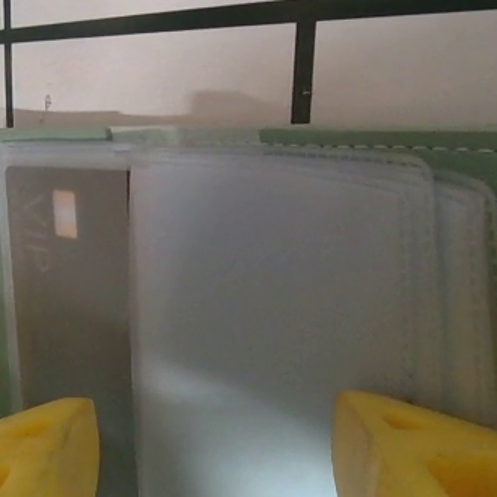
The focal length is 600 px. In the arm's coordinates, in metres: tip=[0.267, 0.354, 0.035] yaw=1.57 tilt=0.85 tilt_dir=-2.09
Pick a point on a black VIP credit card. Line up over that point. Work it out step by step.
Black VIP credit card: pixel (68, 211)
Where the gripper would land: (260, 404)
Offset right in the image ≈ -0.055 m
Offset up in the image ≈ 0.030 m
Image right, in the arm's axes = (cos(yaw), sin(yaw)) = (cos(1.57), sin(1.57)) = (0.001, 1.000)
Image up, in the arm's axes = (-sin(yaw), cos(yaw)) = (-1.000, 0.001)
Move = offset right × image right + offset up × image up = -0.055 × (0.001, 1.000) + 0.030 × (-1.000, 0.001) = (-0.030, -0.055) m
Target = tip + move = (0.267, 0.354) + (-0.030, -0.055) = (0.237, 0.299) m
Distance to move = √((-0.030)² + (-0.055)²) = 0.063 m
Lined up before moving (within 0.02 m)? 0.063 ≥ 0.02, so no
